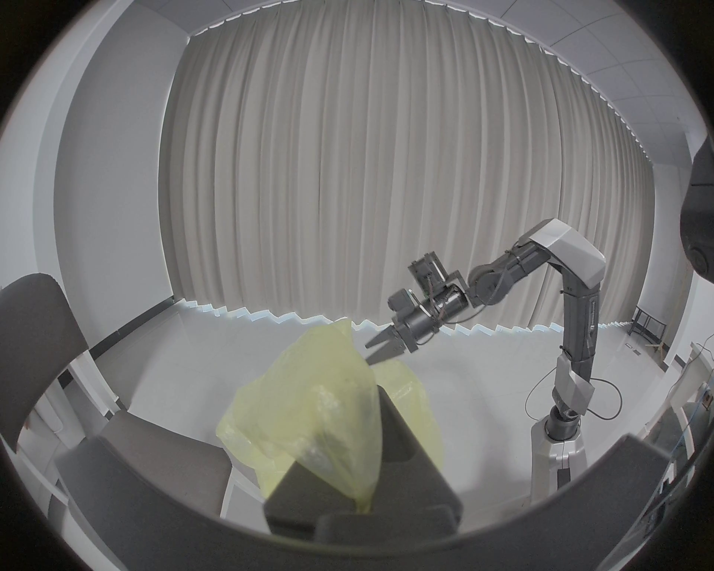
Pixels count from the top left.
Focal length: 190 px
Question: Point (424, 248) — depth? [metres]
Answer: ~1.25 m

Question: Work out how far point (451, 362) is from point (189, 242). [metres]
Answer: ~2.20 m

Question: How far do you reckon point (424, 248) is from point (450, 264)? [metres]
Answer: ~0.22 m

Question: Where along the depth axis is point (289, 335), counting from the camera? [metres]
Answer: ~1.32 m

